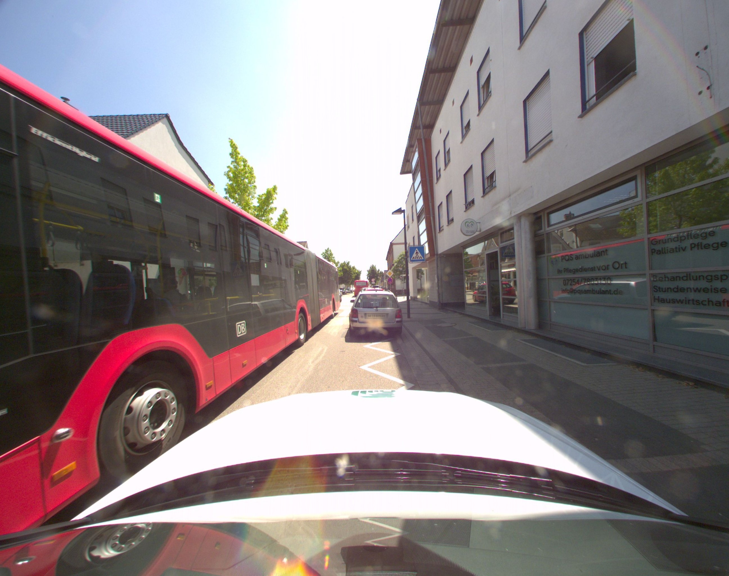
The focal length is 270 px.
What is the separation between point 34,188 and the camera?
170 cm

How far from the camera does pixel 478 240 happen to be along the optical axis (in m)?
11.2

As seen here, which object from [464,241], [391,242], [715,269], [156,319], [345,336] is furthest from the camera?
[391,242]

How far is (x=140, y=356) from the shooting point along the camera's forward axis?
229 cm

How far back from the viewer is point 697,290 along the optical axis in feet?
12.3

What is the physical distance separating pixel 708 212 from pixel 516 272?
141 inches

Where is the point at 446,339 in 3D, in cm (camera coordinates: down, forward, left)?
(146, 766, -216)

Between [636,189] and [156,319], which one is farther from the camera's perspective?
[636,189]

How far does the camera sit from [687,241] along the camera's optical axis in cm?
383

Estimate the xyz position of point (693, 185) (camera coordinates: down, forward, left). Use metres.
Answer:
(-1.34, 3.68, -4.37)

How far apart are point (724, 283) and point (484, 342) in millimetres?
3985

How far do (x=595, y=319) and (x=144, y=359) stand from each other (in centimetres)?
718

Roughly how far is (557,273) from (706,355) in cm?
313

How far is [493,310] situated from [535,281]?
12.0 ft

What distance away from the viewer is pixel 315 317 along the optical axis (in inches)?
370

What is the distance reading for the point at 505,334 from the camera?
7.42 meters

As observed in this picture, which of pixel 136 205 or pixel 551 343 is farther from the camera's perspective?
pixel 551 343

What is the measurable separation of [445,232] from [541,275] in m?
7.17

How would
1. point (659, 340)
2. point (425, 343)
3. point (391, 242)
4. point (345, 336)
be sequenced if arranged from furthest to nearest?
1. point (391, 242)
2. point (345, 336)
3. point (425, 343)
4. point (659, 340)

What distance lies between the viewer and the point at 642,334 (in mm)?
4519

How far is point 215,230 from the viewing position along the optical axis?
3.90 metres

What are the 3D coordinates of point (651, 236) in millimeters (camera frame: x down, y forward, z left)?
(-769, 4240, -4382)

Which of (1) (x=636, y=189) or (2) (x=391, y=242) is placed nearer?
(1) (x=636, y=189)
